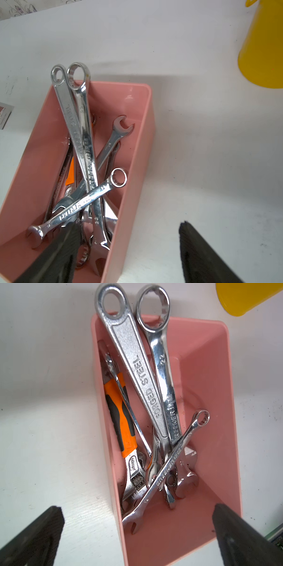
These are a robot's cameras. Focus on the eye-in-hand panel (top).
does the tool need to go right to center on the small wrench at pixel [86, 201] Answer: no
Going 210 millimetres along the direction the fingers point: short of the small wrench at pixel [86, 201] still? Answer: no
